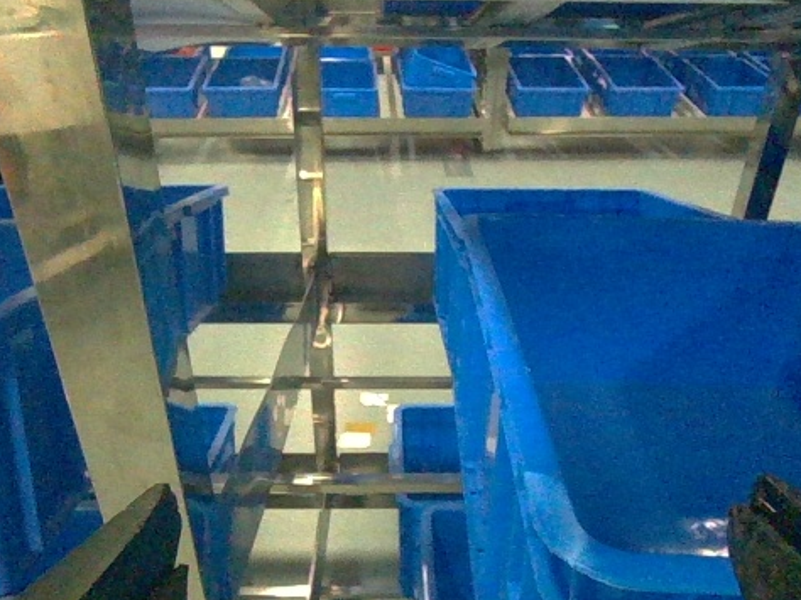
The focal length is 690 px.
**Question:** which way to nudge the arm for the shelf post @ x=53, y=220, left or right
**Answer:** Left.

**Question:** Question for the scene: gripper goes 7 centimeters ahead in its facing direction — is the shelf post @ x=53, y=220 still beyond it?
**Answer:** Yes.

